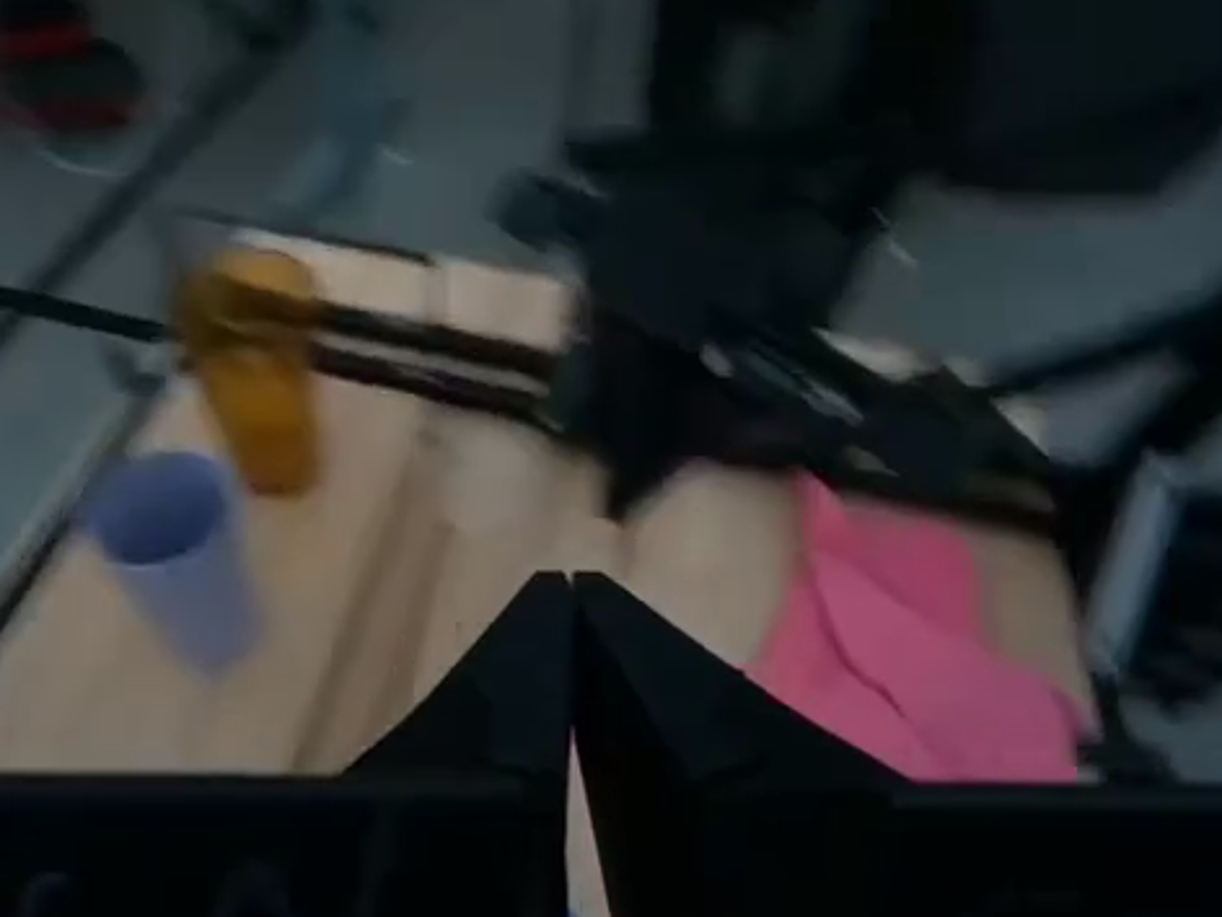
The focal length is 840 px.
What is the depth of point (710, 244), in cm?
21.2
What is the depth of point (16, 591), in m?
0.55
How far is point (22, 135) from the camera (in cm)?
244.4
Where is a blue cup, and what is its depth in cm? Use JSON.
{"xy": [166, 506], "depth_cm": 46.6}
